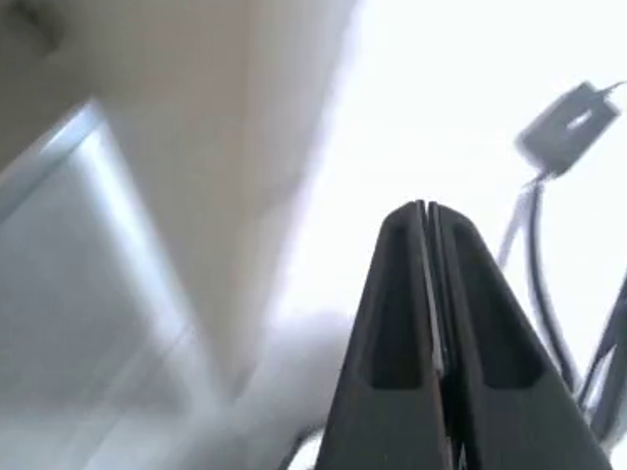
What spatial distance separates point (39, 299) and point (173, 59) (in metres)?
0.340

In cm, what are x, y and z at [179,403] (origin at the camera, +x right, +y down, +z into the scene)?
(-15.5, 19.8, 66.2)

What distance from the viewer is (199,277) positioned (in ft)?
2.344

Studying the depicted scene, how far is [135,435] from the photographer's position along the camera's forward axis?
639 mm

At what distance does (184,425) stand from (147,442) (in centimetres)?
4.2

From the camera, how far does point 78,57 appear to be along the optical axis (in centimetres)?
55.4

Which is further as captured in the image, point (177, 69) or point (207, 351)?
point (207, 351)

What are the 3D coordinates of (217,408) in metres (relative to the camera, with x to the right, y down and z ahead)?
(-0.113, 0.210, 0.676)

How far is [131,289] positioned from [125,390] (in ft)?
0.386

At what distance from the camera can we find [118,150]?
2.410 ft

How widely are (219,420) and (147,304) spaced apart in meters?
0.164

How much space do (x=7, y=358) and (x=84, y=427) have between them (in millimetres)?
111

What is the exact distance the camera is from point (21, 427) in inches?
24.27

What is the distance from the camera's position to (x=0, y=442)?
0.607 meters

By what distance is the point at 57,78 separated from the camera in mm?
599

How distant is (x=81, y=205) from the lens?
2.311ft

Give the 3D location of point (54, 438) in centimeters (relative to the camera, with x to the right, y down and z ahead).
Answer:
(-27.4, 21.9, 62.0)

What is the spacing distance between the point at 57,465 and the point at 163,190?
334mm

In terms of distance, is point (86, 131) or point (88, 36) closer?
point (88, 36)

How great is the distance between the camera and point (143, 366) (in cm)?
66.6
